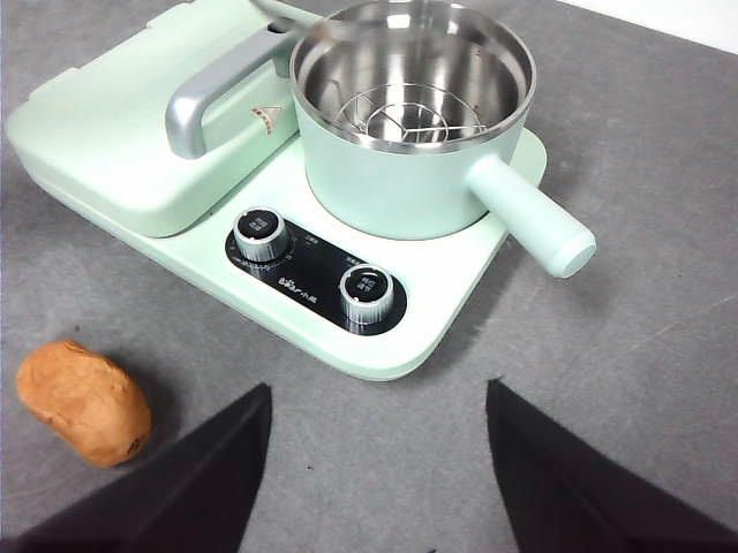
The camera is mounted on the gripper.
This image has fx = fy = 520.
Input: Measuring horizontal pixel position from the image's left edge, is the potato farther from that edge than the knob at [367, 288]?
Output: no
Input: Want the potato closer to the image centre? Push it from which side, right or left?
Output: left
